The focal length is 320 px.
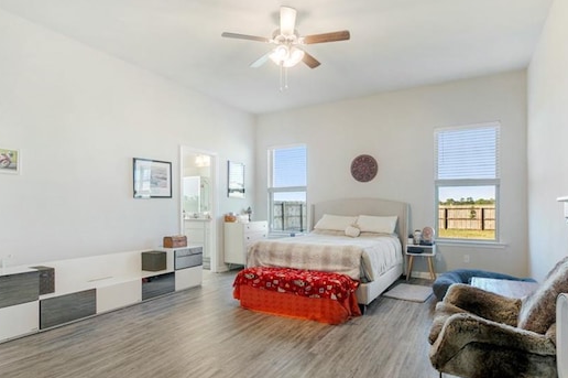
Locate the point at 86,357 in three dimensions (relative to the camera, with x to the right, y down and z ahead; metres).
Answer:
(-1.57, 1.35, 2.60)

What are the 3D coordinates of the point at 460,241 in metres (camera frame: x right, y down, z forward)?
(2.77, 0.83, 4.90)

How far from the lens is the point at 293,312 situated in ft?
11.4

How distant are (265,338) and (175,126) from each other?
11.9 ft

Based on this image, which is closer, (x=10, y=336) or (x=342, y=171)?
(x=10, y=336)

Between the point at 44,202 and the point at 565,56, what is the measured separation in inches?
204

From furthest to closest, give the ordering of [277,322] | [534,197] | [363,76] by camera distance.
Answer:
[363,76], [534,197], [277,322]

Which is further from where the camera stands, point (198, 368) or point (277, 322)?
point (277, 322)

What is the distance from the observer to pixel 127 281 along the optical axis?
3.88 m

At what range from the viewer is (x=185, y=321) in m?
3.41

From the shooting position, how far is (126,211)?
4.47 meters

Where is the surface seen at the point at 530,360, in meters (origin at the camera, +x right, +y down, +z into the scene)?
(1.19, 0.83, 1.46)

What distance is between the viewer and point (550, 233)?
9.87ft

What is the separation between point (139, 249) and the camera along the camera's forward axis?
456 centimetres

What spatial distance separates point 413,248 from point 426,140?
1.79 m

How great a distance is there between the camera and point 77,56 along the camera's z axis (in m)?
4.03

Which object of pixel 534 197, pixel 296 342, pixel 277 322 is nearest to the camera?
pixel 296 342

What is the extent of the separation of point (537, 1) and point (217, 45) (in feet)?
11.0

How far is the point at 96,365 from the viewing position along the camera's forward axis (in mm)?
2475

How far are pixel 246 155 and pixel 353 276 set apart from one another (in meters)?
3.95

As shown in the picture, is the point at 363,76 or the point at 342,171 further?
the point at 342,171

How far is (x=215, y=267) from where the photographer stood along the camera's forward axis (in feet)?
19.3

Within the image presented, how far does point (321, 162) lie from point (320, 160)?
0.16 feet
